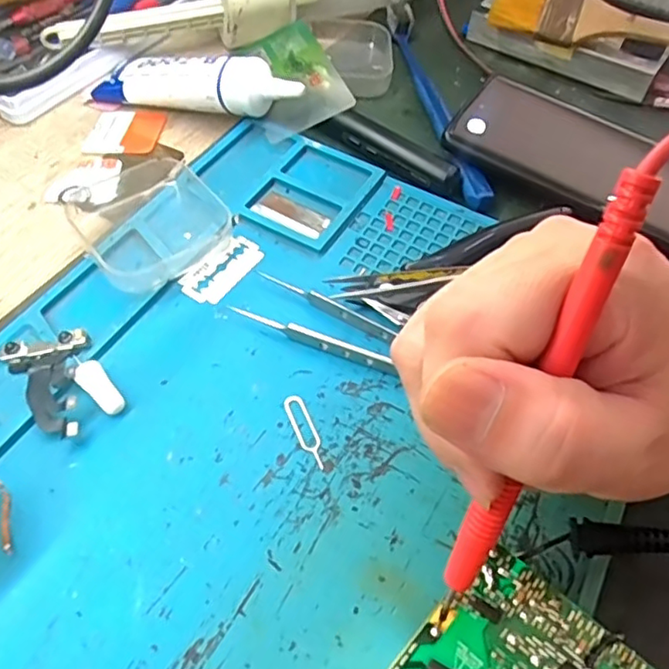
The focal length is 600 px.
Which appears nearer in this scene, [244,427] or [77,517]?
[77,517]

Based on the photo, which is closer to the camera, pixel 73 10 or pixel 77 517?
pixel 77 517

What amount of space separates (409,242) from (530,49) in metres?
0.19

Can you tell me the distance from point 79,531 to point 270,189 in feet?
0.61

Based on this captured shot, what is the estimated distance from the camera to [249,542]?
0.684ft

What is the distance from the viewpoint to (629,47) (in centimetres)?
36.7

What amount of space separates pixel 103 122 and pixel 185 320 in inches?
6.26

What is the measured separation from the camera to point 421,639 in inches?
6.78

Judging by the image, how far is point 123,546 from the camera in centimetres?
20.5

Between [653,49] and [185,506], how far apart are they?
0.37 meters

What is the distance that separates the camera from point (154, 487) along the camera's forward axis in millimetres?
218

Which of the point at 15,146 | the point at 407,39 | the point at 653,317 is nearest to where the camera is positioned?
the point at 653,317

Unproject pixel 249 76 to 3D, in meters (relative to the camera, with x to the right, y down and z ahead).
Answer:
(-0.046, -0.139, 0.322)

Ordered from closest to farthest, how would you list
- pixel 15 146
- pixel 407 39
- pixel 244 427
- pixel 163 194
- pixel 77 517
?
1. pixel 77 517
2. pixel 244 427
3. pixel 163 194
4. pixel 15 146
5. pixel 407 39

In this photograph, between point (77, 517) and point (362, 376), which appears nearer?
point (77, 517)

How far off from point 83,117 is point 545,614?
13.47 inches

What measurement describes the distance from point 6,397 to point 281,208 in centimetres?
15.3

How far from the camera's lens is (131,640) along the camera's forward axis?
189mm

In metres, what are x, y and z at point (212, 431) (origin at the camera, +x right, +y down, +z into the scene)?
(-0.048, 0.038, 0.232)

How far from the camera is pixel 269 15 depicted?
36.8 centimetres

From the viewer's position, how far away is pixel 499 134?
0.36m

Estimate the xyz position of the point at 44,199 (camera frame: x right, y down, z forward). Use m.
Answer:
(-0.149, -0.069, 0.306)

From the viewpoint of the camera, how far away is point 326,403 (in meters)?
0.24
